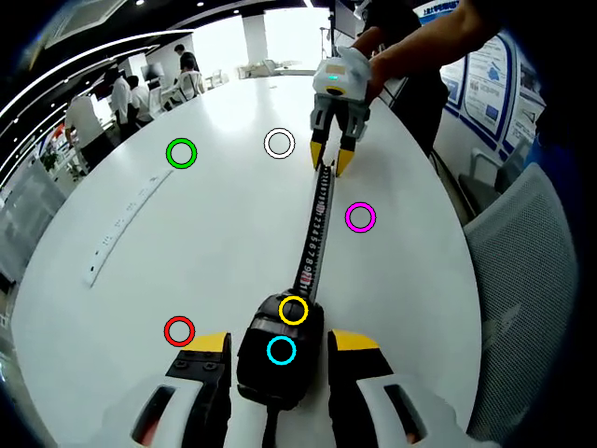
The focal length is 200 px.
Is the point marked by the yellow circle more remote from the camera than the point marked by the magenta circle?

no

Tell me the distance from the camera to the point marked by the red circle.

0.171 m

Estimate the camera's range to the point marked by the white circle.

0.397 m

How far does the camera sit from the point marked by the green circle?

0.414 m

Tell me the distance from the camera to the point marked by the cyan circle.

0.094 m

